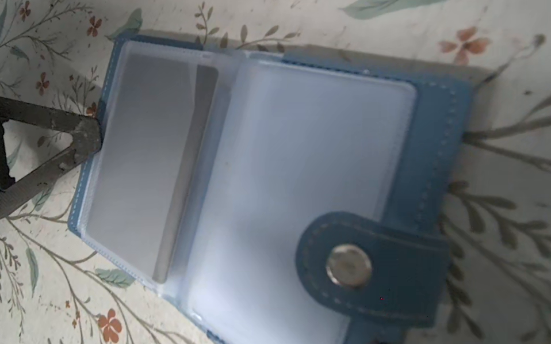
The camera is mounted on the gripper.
### Can you see whether pixel (x=104, y=49) or the sleeved credit card at (x=144, y=165) is farther from the camera?
(1) the sleeved credit card at (x=144, y=165)
(2) pixel (x=104, y=49)
(2)

### Of pixel (x=113, y=230) and pixel (x=483, y=197), which sits deeper in the scene?
(1) pixel (x=483, y=197)
(2) pixel (x=113, y=230)
(2)

### What's farther from the viewpoint: pixel (x=15, y=69) or pixel (x=521, y=248)?
(1) pixel (x=521, y=248)
(2) pixel (x=15, y=69)
(2)

### How far does pixel (x=79, y=340) lie from the point of view of this shot?
(1) 188 millimeters
(2) 42 millimeters
(3) 20 millimeters
(4) 88 millimeters
(1)

### Pixel (x=110, y=221) is how far from the camera?
(1) 275 millimeters
(2) 170 millimeters
(2)

### how far is the sleeved credit card at (x=144, y=165) from pixel (x=521, y=248) in real life
(1) 192 millimeters
(2) 288 millimeters
(3) 128 millimeters
(3)

